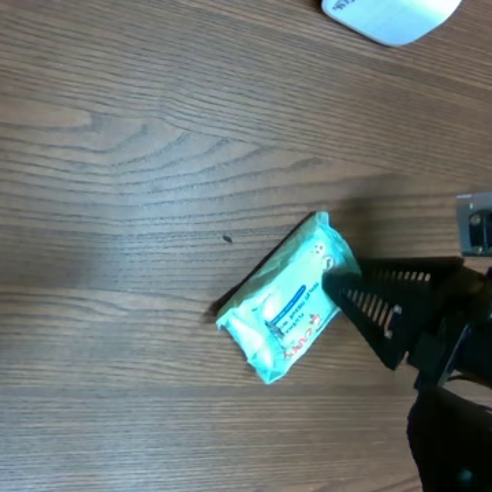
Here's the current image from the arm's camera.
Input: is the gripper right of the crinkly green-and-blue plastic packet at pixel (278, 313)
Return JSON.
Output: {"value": false}
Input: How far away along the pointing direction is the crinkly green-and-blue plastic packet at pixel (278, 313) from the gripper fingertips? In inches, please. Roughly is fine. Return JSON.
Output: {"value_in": 8}
